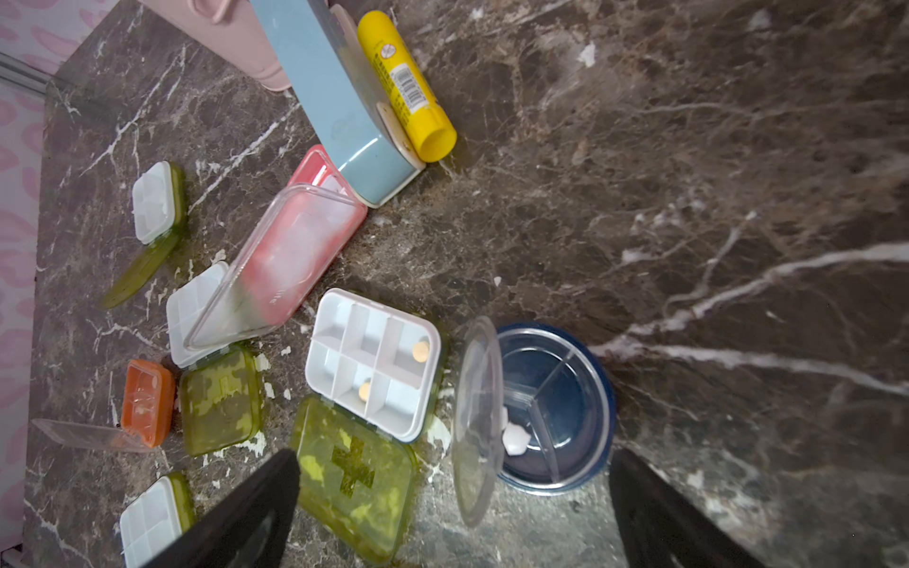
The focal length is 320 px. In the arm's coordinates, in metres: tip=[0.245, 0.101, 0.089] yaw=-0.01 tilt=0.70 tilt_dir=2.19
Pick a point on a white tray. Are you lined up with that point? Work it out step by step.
White tray: pixel (367, 336)
Where the gripper would land if lowered straight down: (514, 407)
Error right in the picture ≈ -0.091 m
Error up in the picture ≈ 0.029 m
Picture right, in the arm's axes = (cos(yaw), sin(yaw)) = (cos(-0.01), sin(-0.01)) = (1.000, -0.010)
Picture up, in the arm's axes = (-sin(yaw), cos(yaw)) = (0.010, 1.000)
Move = error right · picture right + error up · picture up = -0.091 · (1.000, -0.010) + 0.029 · (0.010, 1.000) = (-0.091, 0.030) m
Target = tip + move = (0.245, 0.101) + (-0.091, 0.030) = (0.154, 0.131) m
Length of the move = √((-0.091)² + 0.030²) = 0.096 m
Lined up (within 0.02 m)? 0.096 ≥ 0.02, so no
